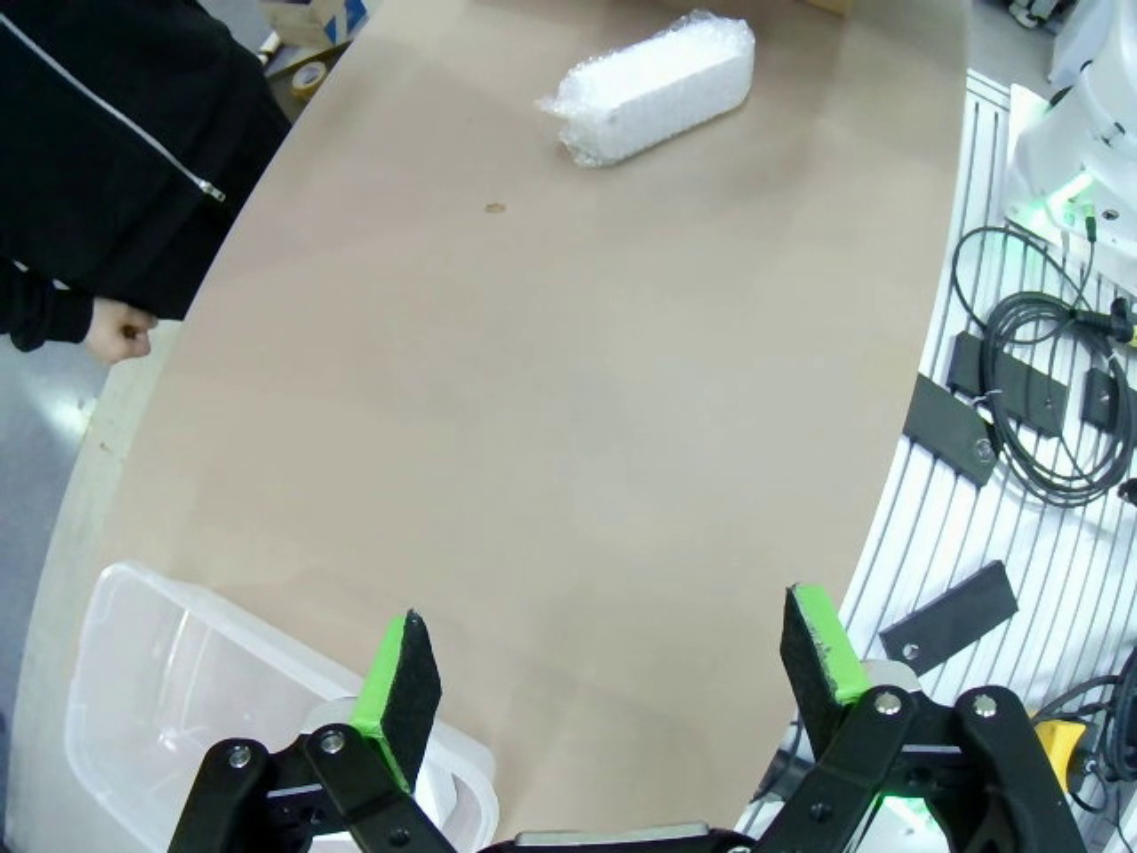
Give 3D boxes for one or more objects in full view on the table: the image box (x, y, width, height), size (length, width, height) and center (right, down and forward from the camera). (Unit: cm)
- bubble wrapped package: [538, 11, 217, 156], [17.1, 6.2, 8.1], [6.8, -26.0, 46.2] cm

